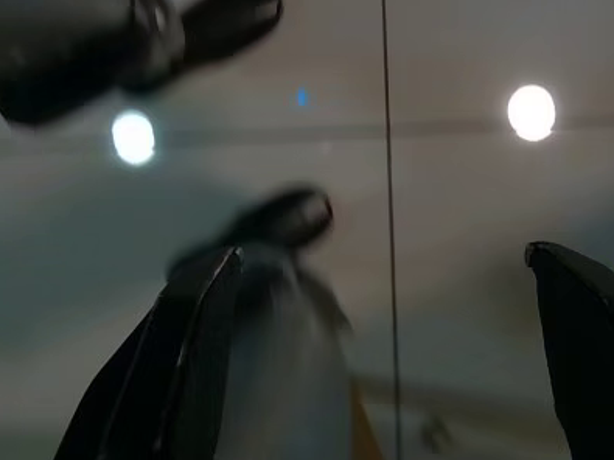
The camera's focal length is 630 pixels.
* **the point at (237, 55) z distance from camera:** 25.3 in.
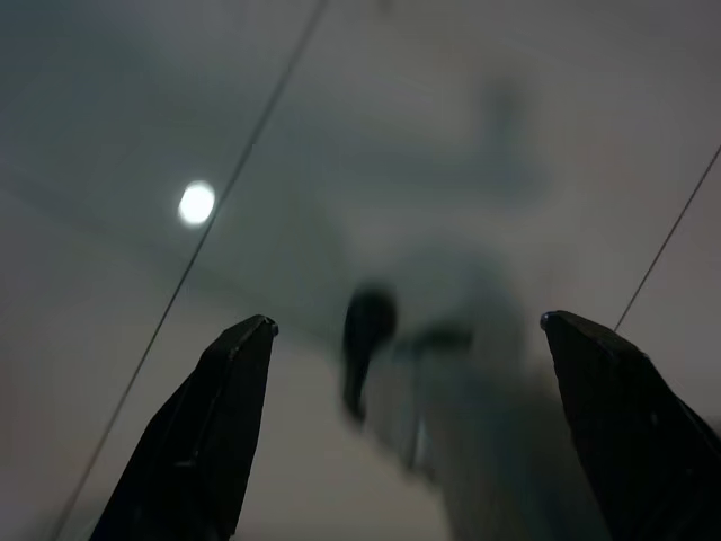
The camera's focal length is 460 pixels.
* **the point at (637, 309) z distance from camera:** 29.1 in.
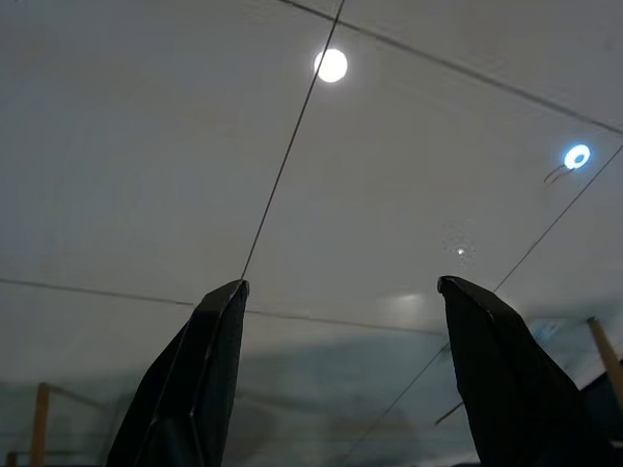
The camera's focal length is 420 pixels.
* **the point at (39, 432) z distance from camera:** 37.9 in.
